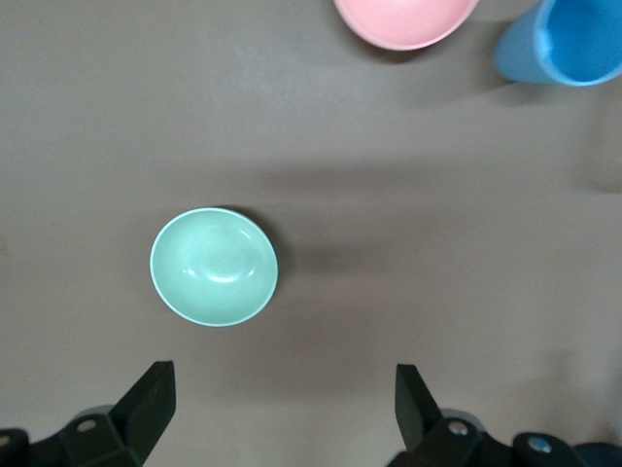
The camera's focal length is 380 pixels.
For my lab report, what is the width of the green bowl seen at <215, 268> in millimeters? 138 millimetres
how far apart the green bowl seen at <215, 268> and the blue cup seen at <567, 41>
I need it in millimeters. 436 millimetres
